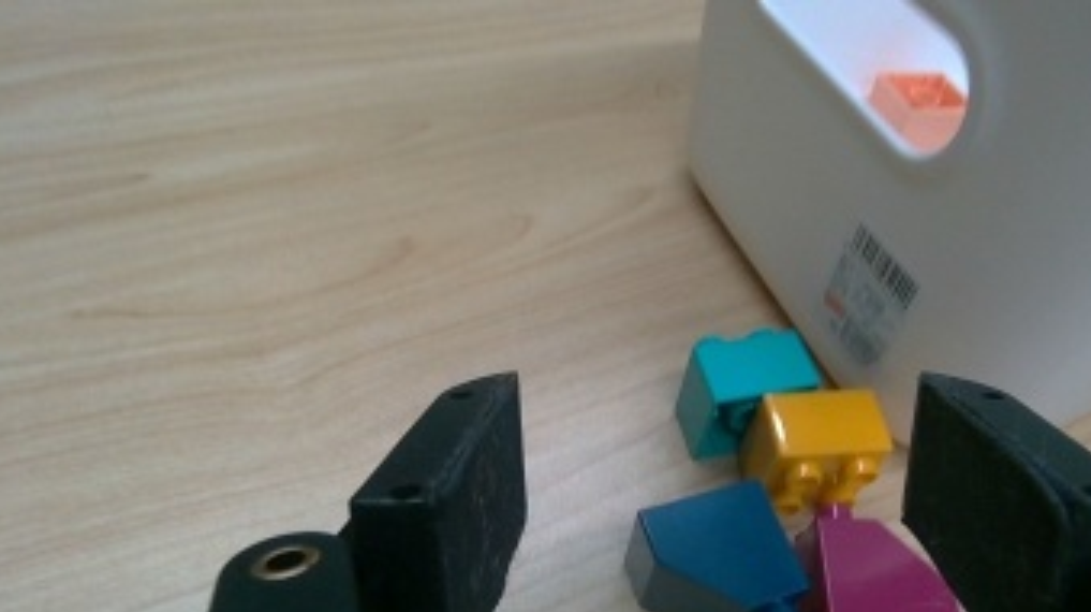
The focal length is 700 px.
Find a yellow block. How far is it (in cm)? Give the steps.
Pixel: (819, 439)
Edges: (740, 456), (888, 447)
Size in the image = sqrt((888 - 740)**2 + (456 - 447)**2) = 148 px
Actual size ~ 4.0 cm
Distance = focal length * actual size / size in the image = 700 * 4.0 / 148 = 18.9 cm
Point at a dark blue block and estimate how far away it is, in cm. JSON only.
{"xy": [712, 571], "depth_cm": 15.5}
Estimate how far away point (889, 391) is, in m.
0.193
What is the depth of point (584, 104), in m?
0.297
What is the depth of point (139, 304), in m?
0.209
